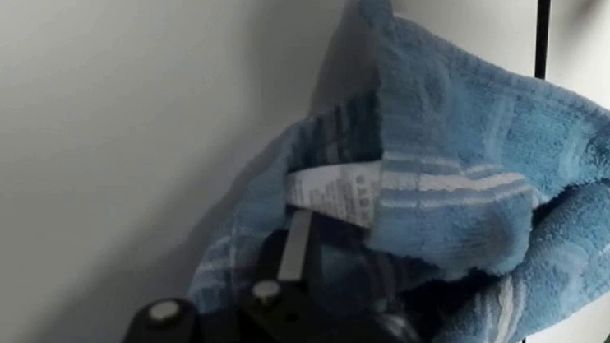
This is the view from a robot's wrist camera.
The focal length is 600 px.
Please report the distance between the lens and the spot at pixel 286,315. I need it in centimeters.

Close to 11.0 cm.

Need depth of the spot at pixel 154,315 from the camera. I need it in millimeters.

The depth is 109 mm.

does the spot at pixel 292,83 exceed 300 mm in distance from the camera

no

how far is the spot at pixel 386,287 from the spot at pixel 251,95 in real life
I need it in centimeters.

Best guess: 7.0 cm.

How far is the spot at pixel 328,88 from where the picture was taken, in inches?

Estimated at 7.4 in.

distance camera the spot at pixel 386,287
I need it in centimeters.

Maybe 18.1 cm.

